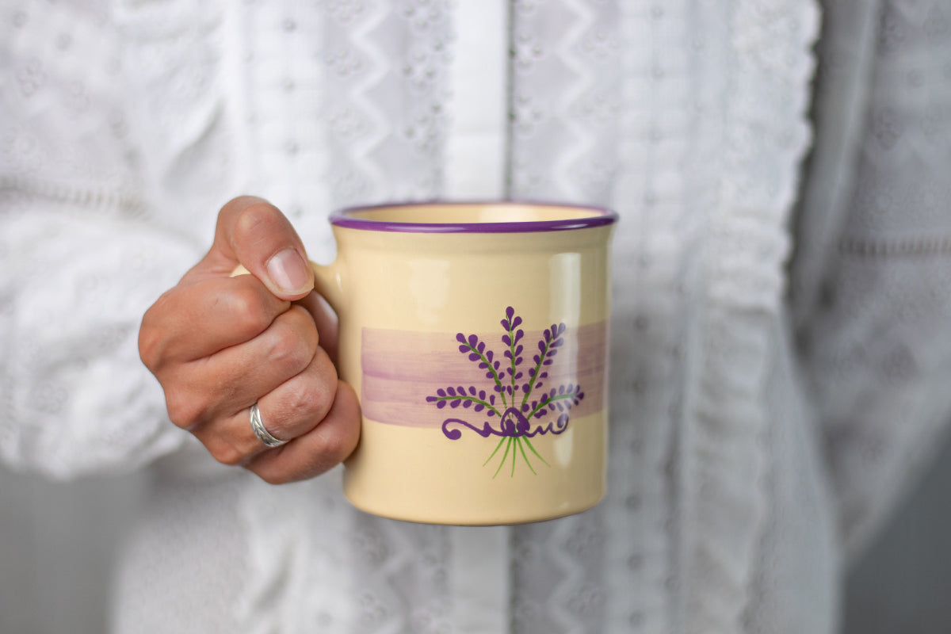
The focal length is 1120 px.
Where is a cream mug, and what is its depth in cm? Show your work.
Position in the image: (474, 357)
Endpoints: (453, 203), (490, 522)
Apparent size = sqrt((490 - 453)^2 + (522 - 203)^2) = 321 px
True size: about 9.6 cm
Distance from the camera = focal length * true size / apparent size = 1120 * 9.6 / 321 = 33.5 cm
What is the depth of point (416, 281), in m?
0.328
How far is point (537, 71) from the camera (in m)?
0.440
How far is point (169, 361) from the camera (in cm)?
35.4
